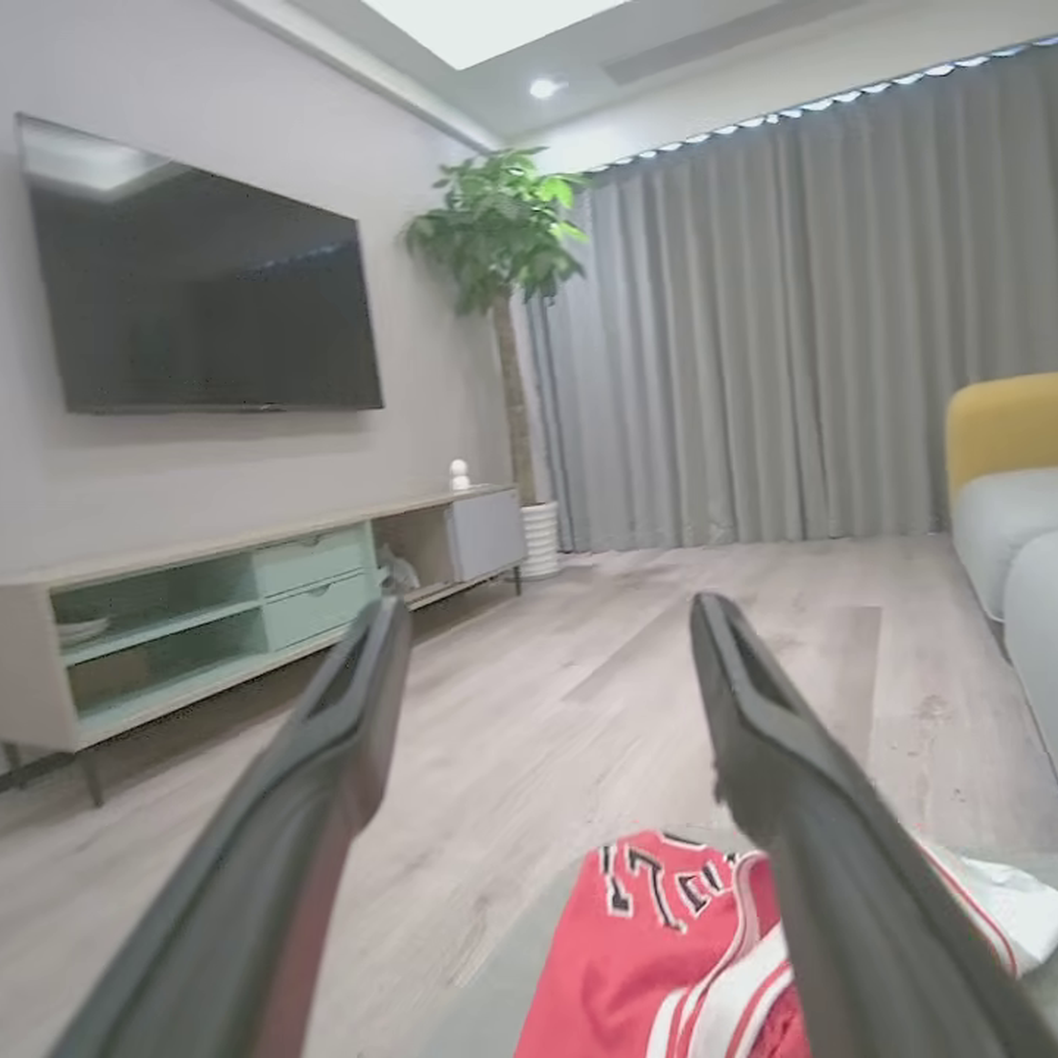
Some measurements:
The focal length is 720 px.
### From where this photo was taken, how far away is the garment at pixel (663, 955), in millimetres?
309 mm

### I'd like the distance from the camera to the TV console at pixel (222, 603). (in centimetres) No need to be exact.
197 cm

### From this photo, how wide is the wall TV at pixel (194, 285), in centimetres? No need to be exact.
72 cm

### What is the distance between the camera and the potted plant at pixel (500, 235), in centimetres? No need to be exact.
310 cm

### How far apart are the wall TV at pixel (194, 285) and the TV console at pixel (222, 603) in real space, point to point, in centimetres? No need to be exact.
92 cm

